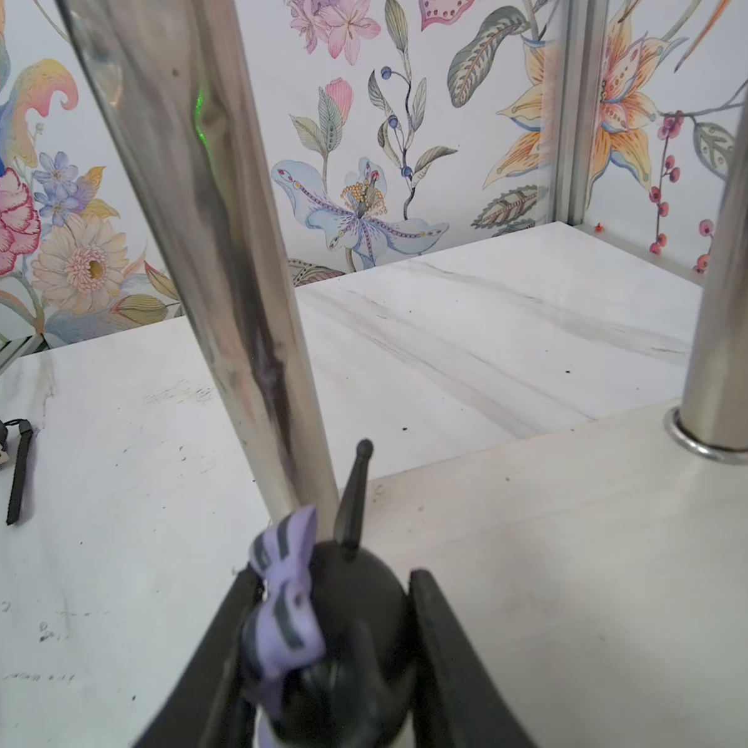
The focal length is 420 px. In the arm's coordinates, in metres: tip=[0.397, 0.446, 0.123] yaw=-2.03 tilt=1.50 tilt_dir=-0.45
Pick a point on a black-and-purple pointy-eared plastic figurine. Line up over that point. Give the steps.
Black-and-purple pointy-eared plastic figurine: pixel (331, 621)
Spot straight below the gripper: (325, 592)
Gap right in the image ≈ 0.004 m
Gap up in the image ≈ -0.014 m
Image right, in the arm's axes = (cos(yaw), sin(yaw)) = (cos(-2.03), sin(-2.03)) = (-0.443, -0.896)
Image up, in the arm's axes = (-sin(yaw), cos(yaw)) = (0.896, -0.443)
Move = gap right · image right + gap up · image up = 0.004 · (-0.443, -0.896) + (-0.014) · (0.896, -0.443) = (-0.014, 0.003) m
Target = tip + move = (0.397, 0.446) + (-0.014, 0.003) = (0.383, 0.449) m
Distance to move = √((-0.014)² + 0.003²) = 0.014 m
Lined up before the move (within 0.02 m)? 0.014 < 0.02, so yes
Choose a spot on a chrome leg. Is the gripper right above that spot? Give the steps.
Chrome leg: pixel (213, 260)
Spot straight below the gripper: (325, 592)
Gap right in the image ≈ -0.015 m
Gap up in the image ≈ 0.037 m
Image right, in the arm's axes = (cos(yaw), sin(yaw)) = (cos(-2.03), sin(-2.03)) = (-0.443, -0.896)
Image up, in the arm's axes = (-sin(yaw), cos(yaw)) = (0.896, -0.443)
Move = gap right · image right + gap up · image up = -0.015 · (-0.443, -0.896) + 0.037 · (0.896, -0.443) = (0.040, -0.003) m
Target = tip + move = (0.397, 0.446) + (0.040, -0.003) = (0.437, 0.443) m
Distance to move = √(0.040² + (-0.003)²) = 0.040 m
Lined up (within 0.02 m)? 0.040 ≥ 0.02, so no
